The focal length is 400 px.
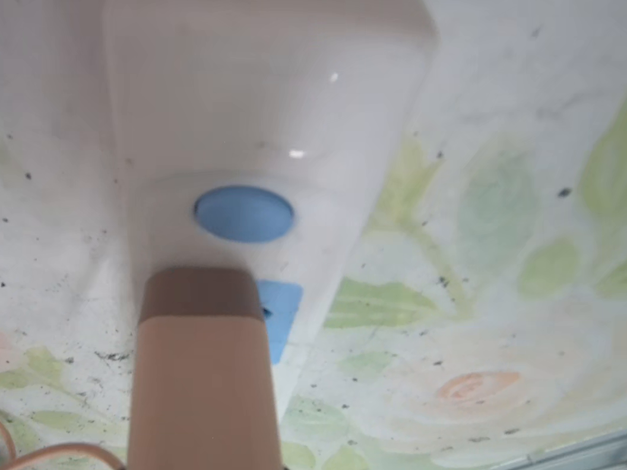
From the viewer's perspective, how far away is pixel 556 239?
13.8cm

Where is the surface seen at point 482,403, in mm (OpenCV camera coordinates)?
(71, 71, 201)

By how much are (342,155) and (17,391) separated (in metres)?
0.197

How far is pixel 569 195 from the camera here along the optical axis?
0.418 feet

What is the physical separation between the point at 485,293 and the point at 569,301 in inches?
1.07

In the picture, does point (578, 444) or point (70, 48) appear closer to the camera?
point (70, 48)

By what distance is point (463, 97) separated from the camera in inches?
4.11

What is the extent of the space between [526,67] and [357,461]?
210 mm

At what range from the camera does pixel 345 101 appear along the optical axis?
0.075m

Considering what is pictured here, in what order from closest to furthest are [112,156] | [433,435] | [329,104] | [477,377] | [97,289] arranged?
[329,104] → [112,156] → [97,289] → [477,377] → [433,435]

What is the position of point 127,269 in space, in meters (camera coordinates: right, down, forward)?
(-0.063, 0.011, 0.124)

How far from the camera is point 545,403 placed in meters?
0.204

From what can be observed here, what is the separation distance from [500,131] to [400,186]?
0.024 metres

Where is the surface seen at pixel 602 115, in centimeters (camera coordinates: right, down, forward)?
(6.1, -2.5, 11.3)

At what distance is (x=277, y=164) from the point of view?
7.9 cm

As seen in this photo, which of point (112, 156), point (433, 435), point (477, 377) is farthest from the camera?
point (433, 435)

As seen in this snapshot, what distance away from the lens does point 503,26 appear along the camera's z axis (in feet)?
0.315

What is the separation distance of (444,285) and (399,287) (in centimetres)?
1.4

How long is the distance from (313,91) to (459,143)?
5.2 cm

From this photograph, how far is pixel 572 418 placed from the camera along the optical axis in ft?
0.706

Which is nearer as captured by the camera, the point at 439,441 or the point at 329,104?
the point at 329,104

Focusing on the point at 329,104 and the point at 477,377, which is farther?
the point at 477,377

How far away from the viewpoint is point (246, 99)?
0.233ft
